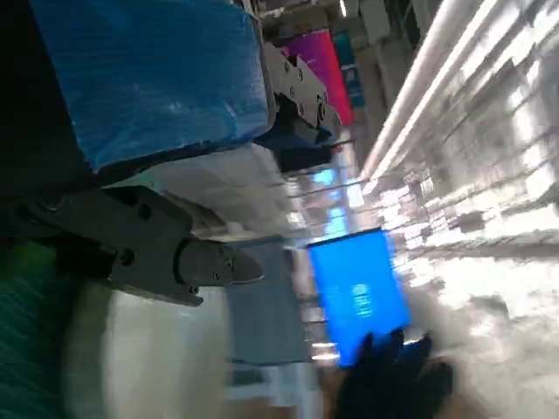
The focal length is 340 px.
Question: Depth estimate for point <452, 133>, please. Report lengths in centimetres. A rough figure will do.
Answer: Approx. 382 centimetres

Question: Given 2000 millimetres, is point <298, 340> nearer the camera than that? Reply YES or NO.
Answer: YES

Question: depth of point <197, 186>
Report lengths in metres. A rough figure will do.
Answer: Approx. 2.51 metres

